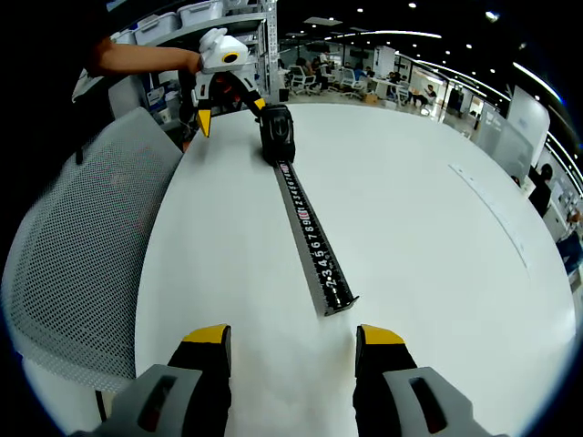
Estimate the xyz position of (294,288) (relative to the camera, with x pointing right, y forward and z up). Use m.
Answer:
(0.001, 0.160, -0.048)

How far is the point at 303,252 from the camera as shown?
181 mm

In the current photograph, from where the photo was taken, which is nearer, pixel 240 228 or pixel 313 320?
pixel 313 320

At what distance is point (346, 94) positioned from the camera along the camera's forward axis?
3563 millimetres

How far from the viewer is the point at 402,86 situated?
300.4 cm

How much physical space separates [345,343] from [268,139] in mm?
269

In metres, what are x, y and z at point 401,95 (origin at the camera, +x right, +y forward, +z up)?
(2.540, 3.160, 3.244)

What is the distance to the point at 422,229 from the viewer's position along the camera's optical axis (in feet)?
0.660

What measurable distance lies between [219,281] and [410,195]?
0.270 metres

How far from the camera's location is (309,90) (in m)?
3.469

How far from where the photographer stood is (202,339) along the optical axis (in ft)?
0.274

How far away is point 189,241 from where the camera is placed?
0.624 ft

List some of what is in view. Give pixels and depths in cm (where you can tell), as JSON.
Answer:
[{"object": "blade", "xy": [310, 238], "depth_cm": 17.8}, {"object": "grey mesh chair", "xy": [82, 227]}]

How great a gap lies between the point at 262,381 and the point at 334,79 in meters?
4.987

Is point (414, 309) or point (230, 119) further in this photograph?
point (230, 119)

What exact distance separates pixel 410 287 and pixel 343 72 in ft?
16.064

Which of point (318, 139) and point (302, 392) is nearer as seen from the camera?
point (302, 392)

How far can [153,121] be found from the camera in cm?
26.7
